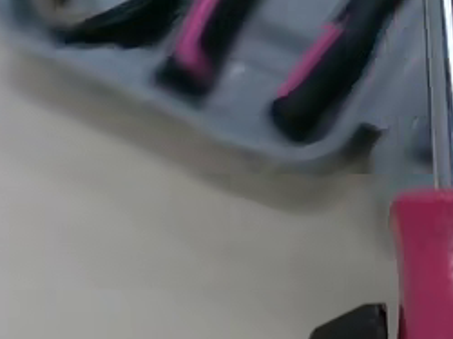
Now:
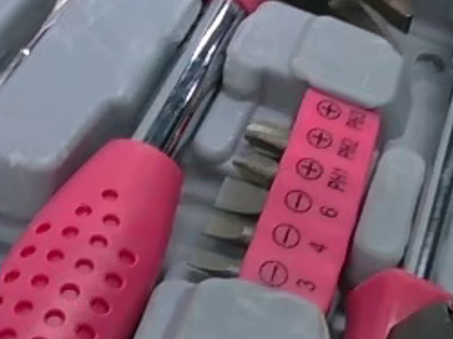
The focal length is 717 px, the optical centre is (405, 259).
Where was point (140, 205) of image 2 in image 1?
out of view
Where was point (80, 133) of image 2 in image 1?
out of view
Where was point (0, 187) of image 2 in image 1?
out of view
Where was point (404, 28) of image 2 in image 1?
out of view
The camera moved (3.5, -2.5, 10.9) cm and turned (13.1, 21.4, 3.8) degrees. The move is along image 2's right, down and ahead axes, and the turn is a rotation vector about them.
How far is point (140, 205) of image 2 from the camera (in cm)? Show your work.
In image 1: out of view, so can't triangulate
Estimated depth ≈ 12.1 cm
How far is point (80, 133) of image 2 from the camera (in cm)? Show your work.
In image 1: out of view, so can't triangulate
Estimated depth ≈ 12.4 cm
